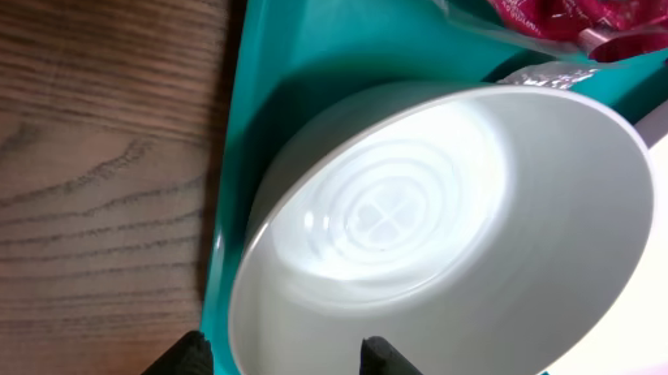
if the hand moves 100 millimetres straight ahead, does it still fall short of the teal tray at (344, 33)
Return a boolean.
False

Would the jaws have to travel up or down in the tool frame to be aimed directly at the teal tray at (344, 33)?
Up

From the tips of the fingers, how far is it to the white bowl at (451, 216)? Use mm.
88 millimetres

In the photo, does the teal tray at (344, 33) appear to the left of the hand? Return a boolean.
False

